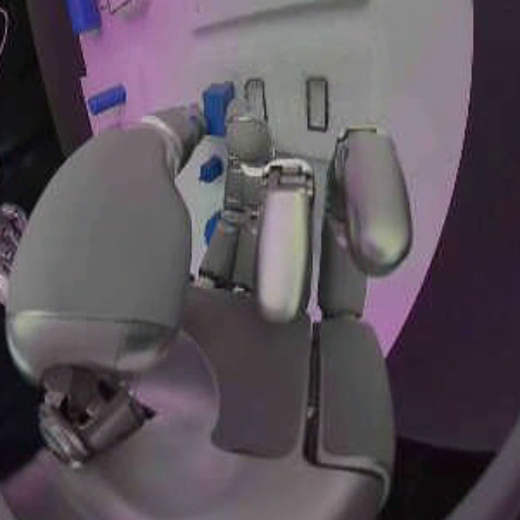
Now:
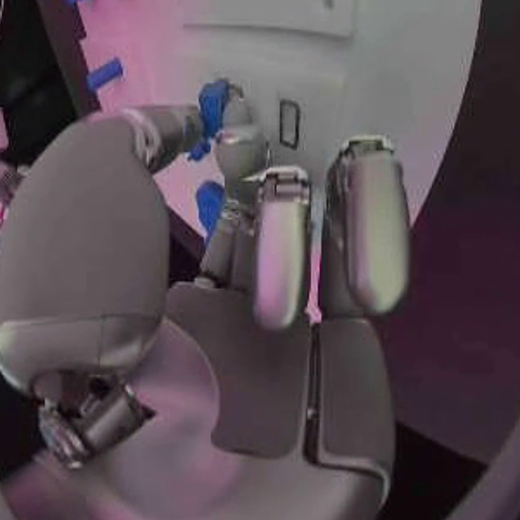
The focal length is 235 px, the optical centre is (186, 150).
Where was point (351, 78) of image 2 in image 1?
[371, 41]
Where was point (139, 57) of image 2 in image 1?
[144, 79]
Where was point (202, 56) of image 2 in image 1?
[217, 56]
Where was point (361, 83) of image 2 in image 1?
[381, 43]
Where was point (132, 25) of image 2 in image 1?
[139, 46]
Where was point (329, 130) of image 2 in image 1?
[359, 99]
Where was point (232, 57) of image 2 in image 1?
[250, 48]
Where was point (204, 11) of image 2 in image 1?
[221, 6]
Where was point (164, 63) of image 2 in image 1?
[173, 78]
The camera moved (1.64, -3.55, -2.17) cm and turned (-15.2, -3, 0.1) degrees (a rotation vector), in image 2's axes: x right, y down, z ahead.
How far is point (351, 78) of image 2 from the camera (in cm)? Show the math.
Match in image 1: (371, 41)
Lens distortion: too large to triangulate
Estimated depth ≈ 8.9 cm
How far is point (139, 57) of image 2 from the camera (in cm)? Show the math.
Match in image 1: (144, 79)
Lens distortion: too large to triangulate
Estimated depth ≈ 21.2 cm
